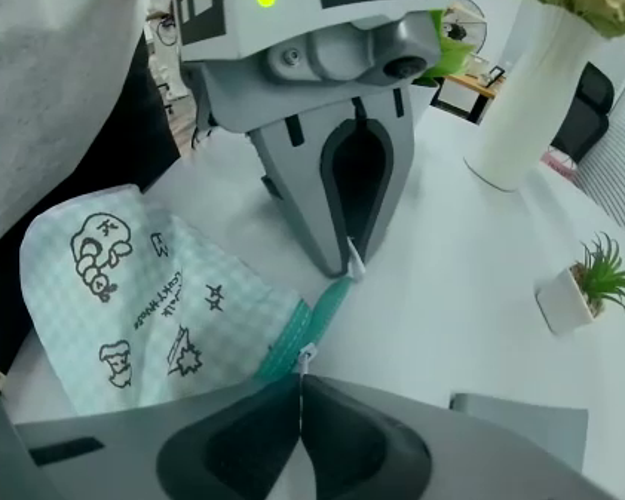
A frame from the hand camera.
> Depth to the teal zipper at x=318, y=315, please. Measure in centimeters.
It's about 12.3 cm away.
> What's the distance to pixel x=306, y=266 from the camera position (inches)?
Close to 6.2 in.
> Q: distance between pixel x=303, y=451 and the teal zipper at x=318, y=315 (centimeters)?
About 8.2 cm.
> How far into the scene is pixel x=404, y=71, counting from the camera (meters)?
Roughly 0.074 m from the viewpoint.
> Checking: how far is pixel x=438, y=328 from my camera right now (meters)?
It's 0.138 m away.
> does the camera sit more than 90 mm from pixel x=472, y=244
Yes.
